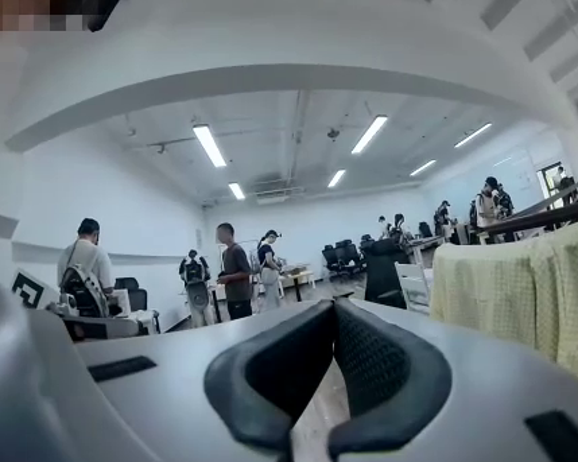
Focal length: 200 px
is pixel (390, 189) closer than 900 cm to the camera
yep
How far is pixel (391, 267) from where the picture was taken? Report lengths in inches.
Close to 73.1 in.
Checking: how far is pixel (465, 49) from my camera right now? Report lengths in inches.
Looks like 42.9 in.
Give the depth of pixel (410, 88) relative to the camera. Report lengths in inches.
Somewhere near 43.9 in.
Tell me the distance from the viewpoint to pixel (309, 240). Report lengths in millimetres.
Pixel (309, 240) sits about 5958 mm away.
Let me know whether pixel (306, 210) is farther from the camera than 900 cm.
nope
